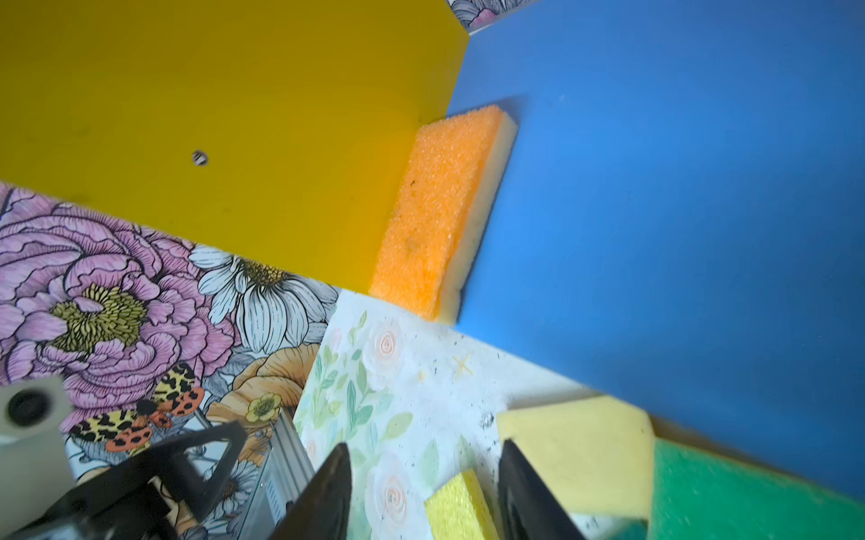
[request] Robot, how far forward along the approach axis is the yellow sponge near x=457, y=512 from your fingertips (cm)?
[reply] About 9.6 cm along the axis.
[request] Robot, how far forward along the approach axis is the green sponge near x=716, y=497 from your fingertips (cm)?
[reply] About 3.5 cm along the axis.
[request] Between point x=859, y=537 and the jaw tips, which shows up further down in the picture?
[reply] Point x=859, y=537 is further down in the picture.
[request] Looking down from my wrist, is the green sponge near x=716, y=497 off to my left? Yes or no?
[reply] no
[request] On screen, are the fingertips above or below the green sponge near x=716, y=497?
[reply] The fingertips appear above the green sponge near x=716, y=497 in the image.
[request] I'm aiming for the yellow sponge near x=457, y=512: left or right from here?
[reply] Easy: right.
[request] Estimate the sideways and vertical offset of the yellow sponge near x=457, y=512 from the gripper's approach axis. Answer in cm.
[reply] Go 3.3 cm to the right and 20.6 cm down.
